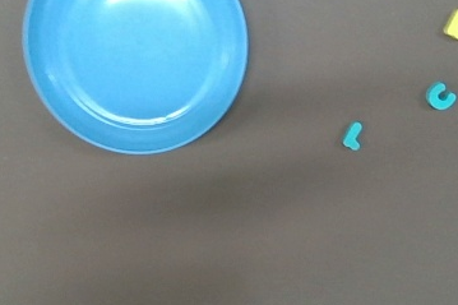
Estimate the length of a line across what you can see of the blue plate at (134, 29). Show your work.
True size ≈ 19.7 cm
Opposite edges: (23, 41), (246, 41)
Apparent size = 246 − 23 = 223 px
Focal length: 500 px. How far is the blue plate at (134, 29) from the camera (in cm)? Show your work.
Depth = focal length × true size ÷ apparent size = 500 × 19.7 ÷ 223 = 44.2 cm
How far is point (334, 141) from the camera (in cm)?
47.8
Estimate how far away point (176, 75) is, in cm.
46.1
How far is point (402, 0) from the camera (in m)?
0.45
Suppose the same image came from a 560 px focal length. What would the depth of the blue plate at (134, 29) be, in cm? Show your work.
Depth = focal length × true size ÷ apparent size = 560 × 19.7 ÷ 223 = 49.5 cm
